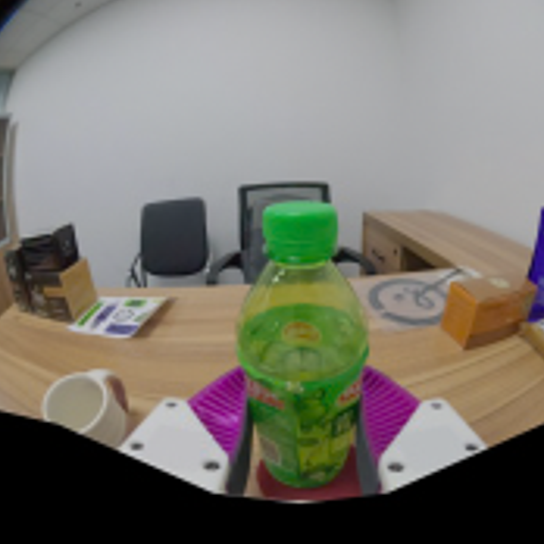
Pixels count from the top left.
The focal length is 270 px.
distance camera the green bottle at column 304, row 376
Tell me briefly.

3.5 inches.

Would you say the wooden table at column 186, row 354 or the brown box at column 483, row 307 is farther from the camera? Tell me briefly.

Farther: the wooden table

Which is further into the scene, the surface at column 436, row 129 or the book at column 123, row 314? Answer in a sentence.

That would be the surface at column 436, row 129.

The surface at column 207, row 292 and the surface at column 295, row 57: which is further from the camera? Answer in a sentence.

The surface at column 295, row 57 is further away.

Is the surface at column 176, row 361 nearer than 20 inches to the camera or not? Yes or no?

Yes.

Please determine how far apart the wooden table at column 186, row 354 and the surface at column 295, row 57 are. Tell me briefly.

62.2 inches

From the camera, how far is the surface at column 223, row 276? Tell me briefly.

About 66.0 inches from the camera.

